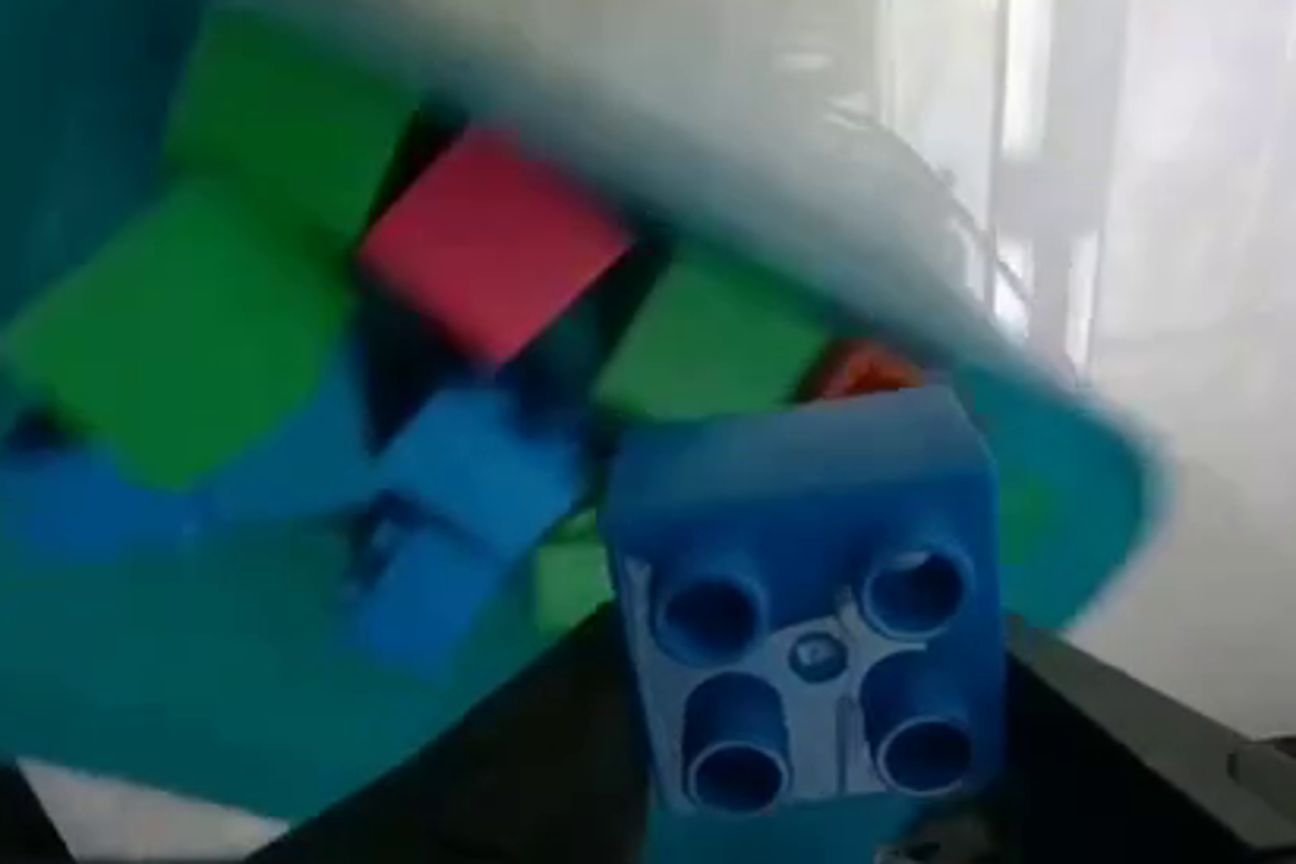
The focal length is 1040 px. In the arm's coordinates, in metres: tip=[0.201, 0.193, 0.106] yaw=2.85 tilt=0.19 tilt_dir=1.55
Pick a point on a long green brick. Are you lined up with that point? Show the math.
Long green brick: at (717, 351)
Going straight down, the gripper lands at: (826, 656)
Error right in the picture ≈ -0.009 m
Error up in the picture ≈ 0.001 m
Picture right, in the arm's axes = (cos(yaw), sin(yaw)) = (cos(2.85), sin(2.85)) = (-0.958, 0.287)
Picture up, in the arm's axes = (-sin(yaw), cos(yaw)) = (-0.287, -0.958)
Move = error right · picture right + error up · picture up = -0.009 · (-0.958, 0.287) + 0.001 · (-0.287, -0.958) = (0.008, -0.004) m
New position = tip + move = (0.201, 0.193) + (0.008, -0.004) = (0.209, 0.189) m
Distance to move = √(0.008² + (-0.004)²) = 0.009 m
Lined up (within 0.02 m)? 0.009 < 0.02, so yes
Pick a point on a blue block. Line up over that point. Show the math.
Blue block: at (802, 518)
Going straight down, the gripper lands at: (826, 656)
Error right in the picture ≈ -0.005 m
Error up in the picture ≈ 0.028 m
Picture right, in the arm's axes = (cos(yaw), sin(yaw)) = (cos(2.85), sin(2.85)) = (-0.958, 0.287)
Picture up, in the arm's axes = (-sin(yaw), cos(yaw)) = (-0.287, -0.958)
Move = error right · picture right + error up · picture up = -0.005 · (-0.958, 0.287) + 0.028 · (-0.287, -0.958) = (-0.003, -0.028) m
New position = tip + move = (0.201, 0.193) + (-0.003, -0.028) = (0.198, 0.165) m
Distance to move = √((-0.003)² + (-0.028)²) = 0.028 m
Lined up before moving (within 0.02 m)? 0.028 ≥ 0.02, so no
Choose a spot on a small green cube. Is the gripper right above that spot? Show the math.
Small green cube: at (171, 348)
Going straight down, the gripper lands at: (826, 656)
Error right in the picture ≈ -0.084 m
Error up in the picture ≈ 0.016 m
Picture right, in the arm's axes = (cos(yaw), sin(yaw)) = (cos(2.85), sin(2.85)) = (-0.958, 0.287)
Picture up, in the arm's axes = (-sin(yaw), cos(yaw)) = (-0.287, -0.958)
Move = error right · picture right + error up · picture up = -0.084 · (-0.958, 0.287) + 0.016 · (-0.287, -0.958) = (0.076, -0.039) m
New position = tip + move = (0.201, 0.193) + (0.076, -0.039) = (0.277, 0.154) m
Distance to move = √(0.076² + (-0.039)²) = 0.085 m
Lined up (within 0.02 m)? 0.085 ≥ 0.02, so no
